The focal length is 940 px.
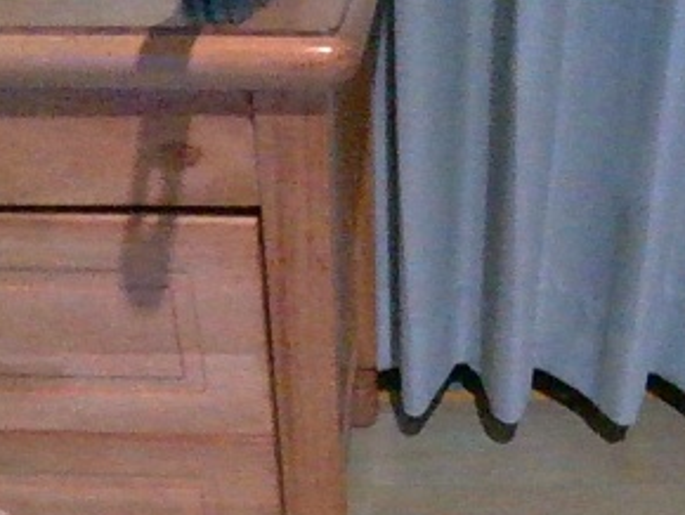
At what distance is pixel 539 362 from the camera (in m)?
0.94

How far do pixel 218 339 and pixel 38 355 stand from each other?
4.19 inches

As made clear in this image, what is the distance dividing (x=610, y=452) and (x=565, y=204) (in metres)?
0.29

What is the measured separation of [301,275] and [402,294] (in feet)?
1.28

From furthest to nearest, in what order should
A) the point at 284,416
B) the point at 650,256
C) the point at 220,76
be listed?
the point at 650,256
the point at 284,416
the point at 220,76

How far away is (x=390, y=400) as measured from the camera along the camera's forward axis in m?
1.08

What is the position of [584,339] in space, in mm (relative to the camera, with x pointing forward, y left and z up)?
(924, -242, -82)

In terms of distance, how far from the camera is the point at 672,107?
781mm

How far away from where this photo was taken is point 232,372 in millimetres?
558

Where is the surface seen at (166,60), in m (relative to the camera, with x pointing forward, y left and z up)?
(0.457, 0.081, 0.091)

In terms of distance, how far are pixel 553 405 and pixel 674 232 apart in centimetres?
27.5

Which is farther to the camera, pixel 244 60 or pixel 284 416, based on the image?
pixel 284 416

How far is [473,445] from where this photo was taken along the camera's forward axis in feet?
3.28

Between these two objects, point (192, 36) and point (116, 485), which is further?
point (116, 485)

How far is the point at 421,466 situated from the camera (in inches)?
38.37

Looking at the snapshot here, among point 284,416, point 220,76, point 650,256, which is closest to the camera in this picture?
point 220,76

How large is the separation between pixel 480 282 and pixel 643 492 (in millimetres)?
273

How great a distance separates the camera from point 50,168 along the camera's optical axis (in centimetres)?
51.0

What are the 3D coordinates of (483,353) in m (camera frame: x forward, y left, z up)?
(0.924, -0.140, -0.095)

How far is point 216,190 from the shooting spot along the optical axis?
507mm

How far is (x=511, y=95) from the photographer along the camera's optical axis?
0.81 m

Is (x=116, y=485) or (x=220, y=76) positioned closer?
(x=220, y=76)

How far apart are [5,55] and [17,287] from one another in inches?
5.23
